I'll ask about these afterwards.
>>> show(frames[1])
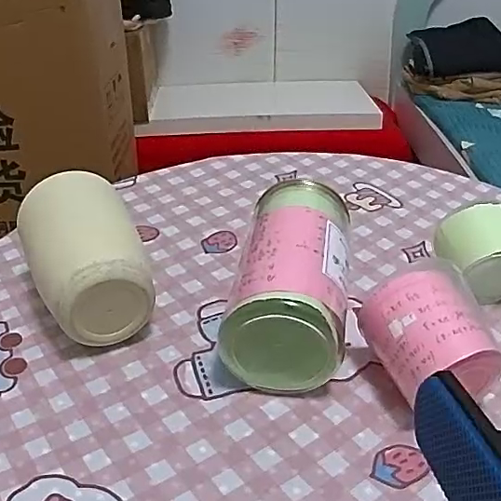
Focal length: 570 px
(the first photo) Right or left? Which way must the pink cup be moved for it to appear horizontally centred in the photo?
Left.
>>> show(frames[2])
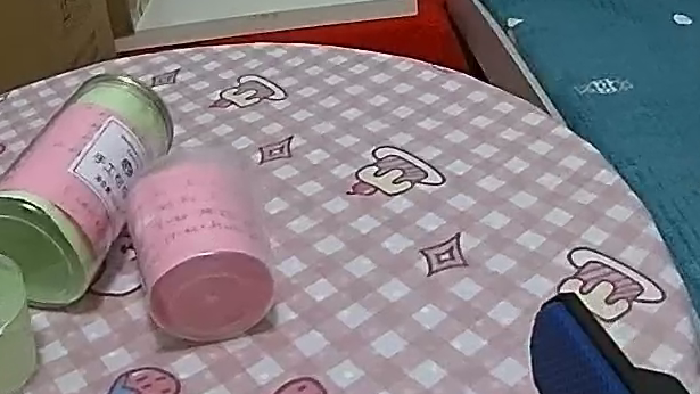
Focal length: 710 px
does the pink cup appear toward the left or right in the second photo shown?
Left.
